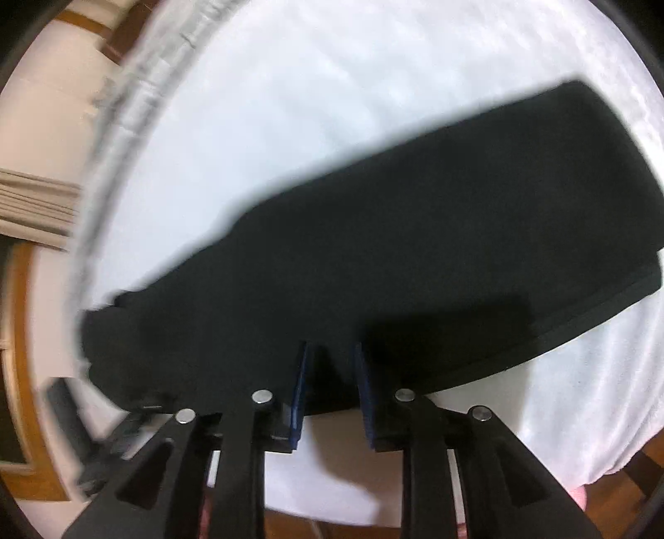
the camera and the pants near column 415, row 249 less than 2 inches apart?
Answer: No
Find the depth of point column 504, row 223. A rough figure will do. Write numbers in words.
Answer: Four inches
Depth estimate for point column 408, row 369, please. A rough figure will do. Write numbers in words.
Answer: Five inches
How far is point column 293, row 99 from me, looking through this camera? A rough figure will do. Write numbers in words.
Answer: Eight inches
